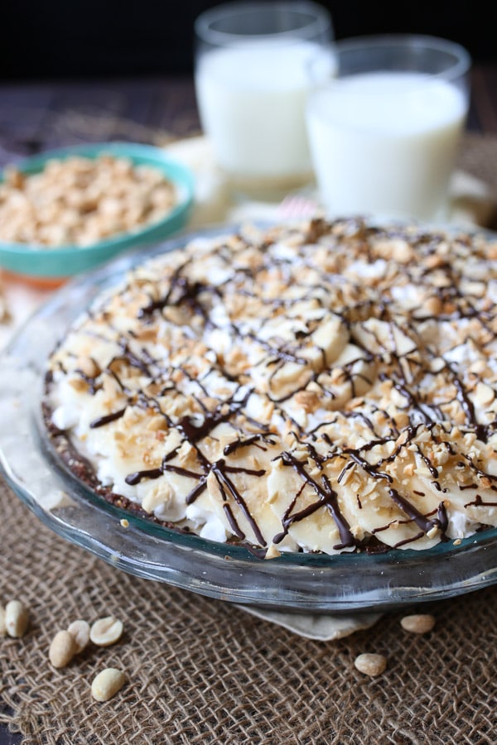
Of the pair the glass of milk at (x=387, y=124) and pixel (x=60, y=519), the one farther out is the glass of milk at (x=387, y=124).
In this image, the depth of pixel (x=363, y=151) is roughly 612 mm.
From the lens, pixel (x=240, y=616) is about 449 mm away.
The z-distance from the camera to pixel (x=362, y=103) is 621 mm.
